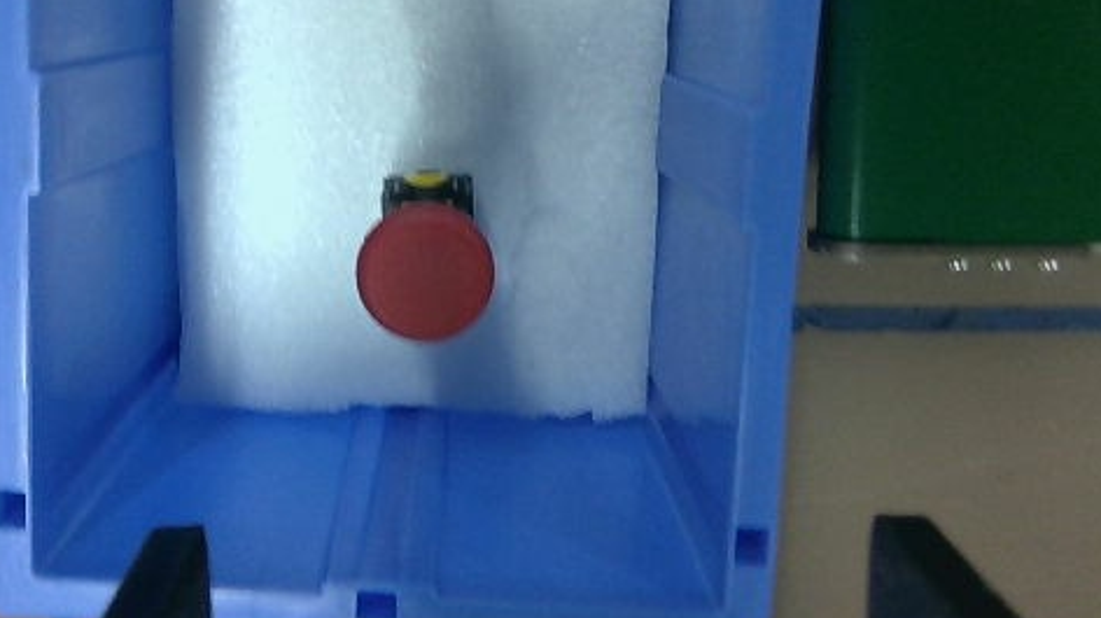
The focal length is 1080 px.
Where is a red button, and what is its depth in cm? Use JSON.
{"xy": [423, 262], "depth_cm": 29.6}
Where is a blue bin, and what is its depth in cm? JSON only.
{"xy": [402, 521], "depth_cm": 31.3}
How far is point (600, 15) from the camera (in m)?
0.366
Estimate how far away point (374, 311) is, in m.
0.298
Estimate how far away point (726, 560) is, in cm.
27.6
